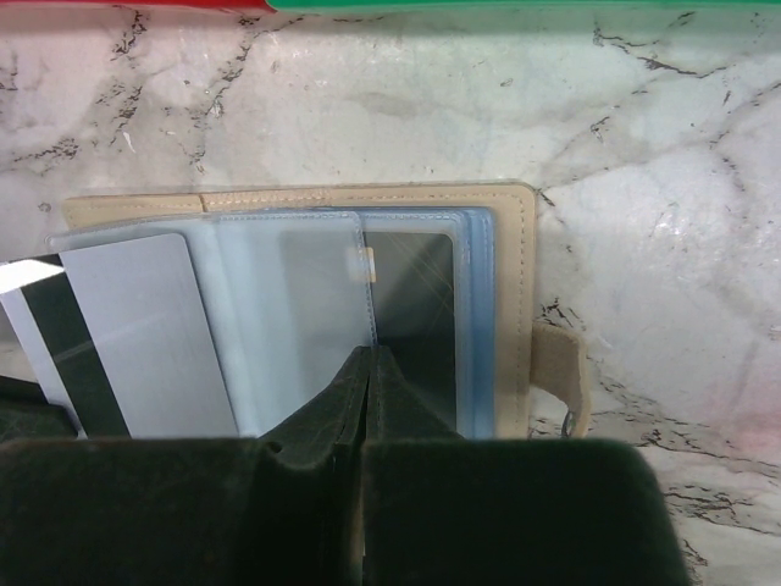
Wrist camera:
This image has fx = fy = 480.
**If the camera were level and pointing due south, would the grey credit card at pixel (106, 318) be toward the west or east?
[A] east [B] west**
A

**Is it false that the grey credit card at pixel (106, 318) sits left of the photo's centre?
[A] no [B] yes**
A

